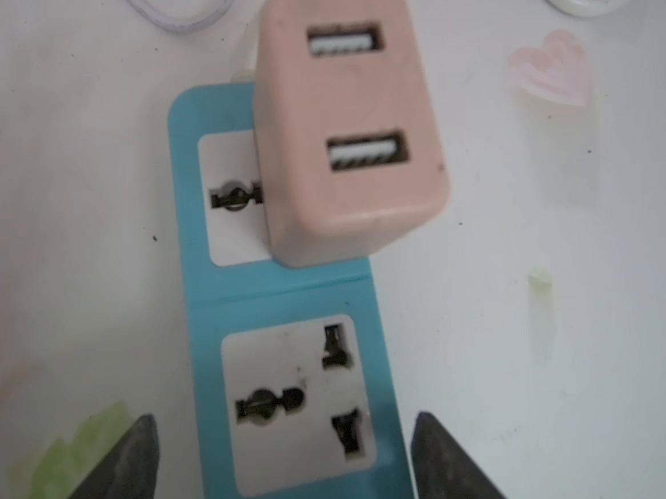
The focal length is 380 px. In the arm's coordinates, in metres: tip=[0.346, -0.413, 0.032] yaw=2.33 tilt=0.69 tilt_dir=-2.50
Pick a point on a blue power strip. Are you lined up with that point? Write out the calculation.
Blue power strip: at (287, 294)
Going straight down, the gripper lands at: (290, 438)
Offset right in the picture ≈ -0.001 m
Offset up in the picture ≈ 0.033 m
Picture right, in the arm's axes = (cos(yaw), sin(yaw)) = (cos(2.33), sin(2.33)) = (-0.688, 0.725)
Picture up, in the arm's axes = (-sin(yaw), cos(yaw)) = (-0.725, -0.688)
Move = offset right × picture right + offset up × picture up = -0.001 × (-0.688, 0.725) + 0.033 × (-0.725, -0.688) = (-0.023, -0.023) m
Goal = tip + move = (0.346, -0.413) + (-0.023, -0.023) = (0.323, -0.436) m
Distance to move = √((-0.023)² + (-0.023)²) = 0.033 m
Lined up (within 0.02 m)? 0.033 ≥ 0.02, so no
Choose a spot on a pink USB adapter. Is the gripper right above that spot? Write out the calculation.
Pink USB adapter: at (352, 127)
Going straight down, the gripper lands at: (290, 438)
Offset right in the picture ≈ 0.006 m
Offset up in the picture ≈ 0.055 m
Picture right, in the arm's axes = (cos(yaw), sin(yaw)) = (cos(2.33), sin(2.33)) = (-0.688, 0.725)
Picture up, in the arm's axes = (-sin(yaw), cos(yaw)) = (-0.725, -0.688)
Move = offset right × picture right + offset up × picture up = 0.006 × (-0.688, 0.725) + 0.055 × (-0.725, -0.688) = (-0.044, -0.033) m
Goal = tip + move = (0.346, -0.413) + (-0.044, -0.033) = (0.302, -0.446) m
Distance to move = √((-0.044)² + (-0.033)²) = 0.055 m
Lined up (within 0.02 m)? 0.055 ≥ 0.02, so no
